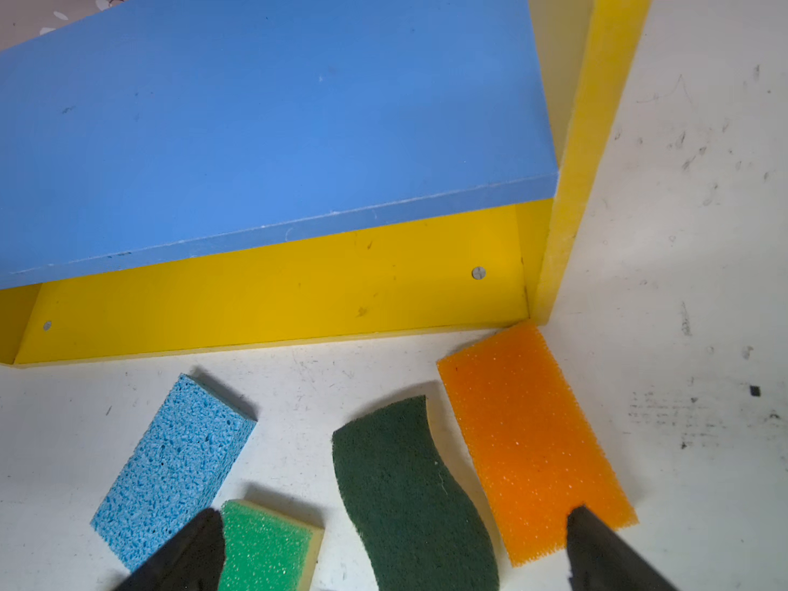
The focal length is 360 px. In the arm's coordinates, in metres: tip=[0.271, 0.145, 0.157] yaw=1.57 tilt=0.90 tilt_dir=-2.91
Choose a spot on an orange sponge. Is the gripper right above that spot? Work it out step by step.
Orange sponge: pixel (530, 442)
Going straight down, the gripper lands at: (451, 500)
Offset right in the picture ≈ 0.047 m
Offset up in the picture ≈ 0.027 m
Picture right, in the arm's axes = (cos(yaw), sin(yaw)) = (cos(1.57), sin(1.57)) = (0.001, 1.000)
Picture up, in the arm's axes = (-sin(yaw), cos(yaw)) = (-1.000, 0.001)
Move = offset right · picture right + offset up · picture up = 0.047 · (0.001, 1.000) + 0.027 · (-1.000, 0.001) = (-0.027, 0.047) m
New position = tip + move = (0.271, 0.145) + (-0.027, 0.047) = (0.244, 0.192) m
Distance to move = √((-0.027)² + 0.047²) = 0.054 m
Lined up (within 0.02 m)? 0.054 ≥ 0.02, so no
